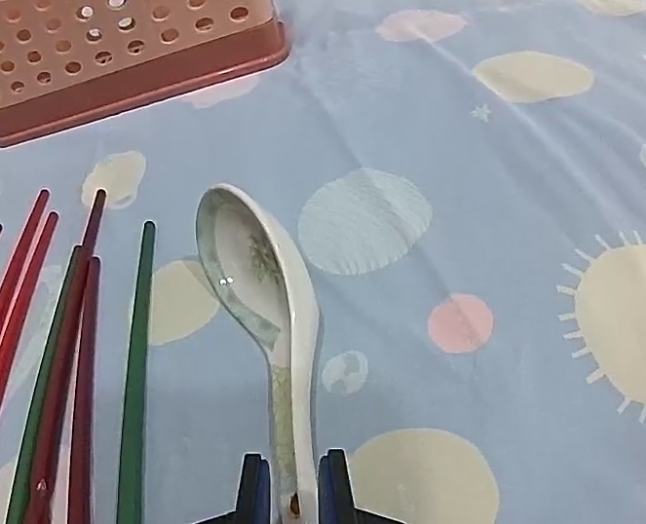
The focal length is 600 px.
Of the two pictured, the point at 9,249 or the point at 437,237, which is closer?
the point at 437,237

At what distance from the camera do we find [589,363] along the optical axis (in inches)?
5.79

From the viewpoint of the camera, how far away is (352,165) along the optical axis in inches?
8.80

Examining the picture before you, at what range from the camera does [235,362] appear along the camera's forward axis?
0.568 feet

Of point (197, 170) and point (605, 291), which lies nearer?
point (605, 291)

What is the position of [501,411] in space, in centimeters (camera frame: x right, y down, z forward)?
(4.5, 3.7, 14.4)

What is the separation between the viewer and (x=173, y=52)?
29.8cm

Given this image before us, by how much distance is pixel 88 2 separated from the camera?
0.271 meters

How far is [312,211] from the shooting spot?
0.211 metres

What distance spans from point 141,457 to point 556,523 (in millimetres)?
110

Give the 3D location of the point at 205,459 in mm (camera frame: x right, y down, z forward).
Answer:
(-31, 52, 152)

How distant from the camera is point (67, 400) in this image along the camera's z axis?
0.583 feet

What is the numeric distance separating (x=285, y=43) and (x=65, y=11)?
0.391 ft

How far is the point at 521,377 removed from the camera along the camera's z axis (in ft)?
0.490

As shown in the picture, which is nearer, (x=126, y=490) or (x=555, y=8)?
(x=126, y=490)

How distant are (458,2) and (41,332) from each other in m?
0.277

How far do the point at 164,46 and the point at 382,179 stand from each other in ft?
0.512

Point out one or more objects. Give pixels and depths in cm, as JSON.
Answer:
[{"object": "ceramic spoon", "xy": [269, 304], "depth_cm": 18.2}]
